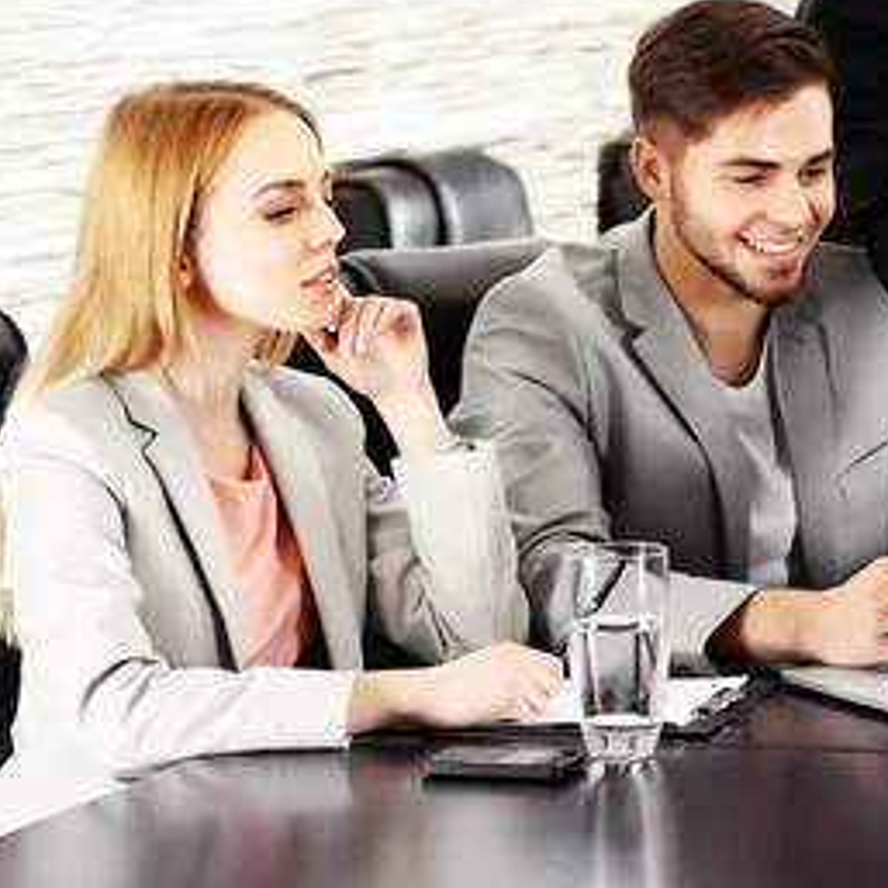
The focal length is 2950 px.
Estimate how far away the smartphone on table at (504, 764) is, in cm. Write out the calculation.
Opposite edges: (424, 763), (584, 763)
Actual span ≈ 11.4 cm
Apparent span = 584 − 424 = 160 px
Depth = focal length × actual span ÷ apparent span = 2950 × 11.4 ÷ 160 = 210.2 cm
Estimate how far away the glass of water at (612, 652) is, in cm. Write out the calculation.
Opposite edges: (619, 542), (619, 763)
Actual span ≈ 16.0 cm
Apparent span = 763 − 542 = 221 px
Depth = focal length × actual span ÷ apparent span = 2950 × 16.0 ÷ 221 = 213.6 cm
